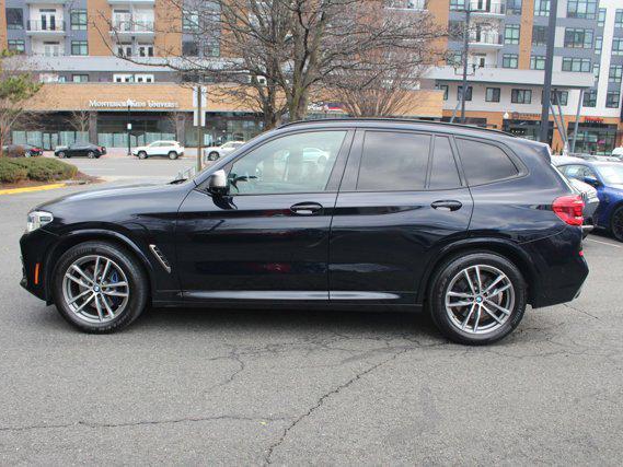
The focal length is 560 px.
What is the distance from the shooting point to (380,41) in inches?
447

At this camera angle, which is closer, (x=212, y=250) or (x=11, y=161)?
(x=212, y=250)

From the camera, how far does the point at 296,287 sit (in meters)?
4.58

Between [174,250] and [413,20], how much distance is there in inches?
420

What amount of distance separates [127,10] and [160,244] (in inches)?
2386

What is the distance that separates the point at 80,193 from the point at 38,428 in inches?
95.6

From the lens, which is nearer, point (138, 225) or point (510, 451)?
point (510, 451)

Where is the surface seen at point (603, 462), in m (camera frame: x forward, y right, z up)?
(2.98, 1.55, -1.22)

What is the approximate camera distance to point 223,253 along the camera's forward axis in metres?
4.55

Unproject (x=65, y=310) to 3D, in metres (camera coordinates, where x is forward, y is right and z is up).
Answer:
(4.68, -2.08, -0.65)

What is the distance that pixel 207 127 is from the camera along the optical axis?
57.6 metres

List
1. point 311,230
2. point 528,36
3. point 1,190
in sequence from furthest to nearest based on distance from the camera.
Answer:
point 528,36 → point 1,190 → point 311,230

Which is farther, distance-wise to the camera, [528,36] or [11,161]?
[528,36]

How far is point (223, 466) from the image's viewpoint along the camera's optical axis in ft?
9.38

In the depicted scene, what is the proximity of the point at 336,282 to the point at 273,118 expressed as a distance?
10.1m

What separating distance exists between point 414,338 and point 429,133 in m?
1.76

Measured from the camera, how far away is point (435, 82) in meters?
61.4

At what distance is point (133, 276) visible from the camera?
459cm

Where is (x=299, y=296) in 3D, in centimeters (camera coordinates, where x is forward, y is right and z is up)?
(457, -10, -52)

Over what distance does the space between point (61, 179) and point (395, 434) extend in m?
22.3

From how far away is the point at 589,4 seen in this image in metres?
65.4

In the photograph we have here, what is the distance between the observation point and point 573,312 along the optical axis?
5.73 m

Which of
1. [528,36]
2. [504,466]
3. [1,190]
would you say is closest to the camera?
[504,466]
